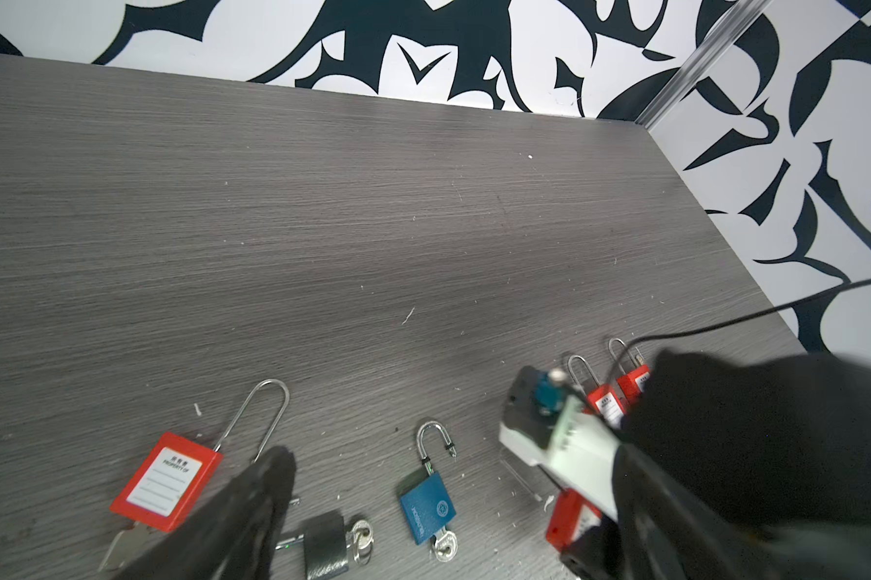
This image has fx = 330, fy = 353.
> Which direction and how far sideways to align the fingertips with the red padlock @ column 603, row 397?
It comes to 173mm right.
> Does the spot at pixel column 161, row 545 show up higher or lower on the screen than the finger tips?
In the photo, the spot at pixel column 161, row 545 appears lower than the finger tips.
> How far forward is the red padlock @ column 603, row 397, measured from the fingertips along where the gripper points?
It's 203mm.
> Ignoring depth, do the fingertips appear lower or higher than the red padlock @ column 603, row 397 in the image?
In the image, the fingertips appear lower than the red padlock @ column 603, row 397.
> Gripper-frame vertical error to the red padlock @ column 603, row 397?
Shift 181mm down.
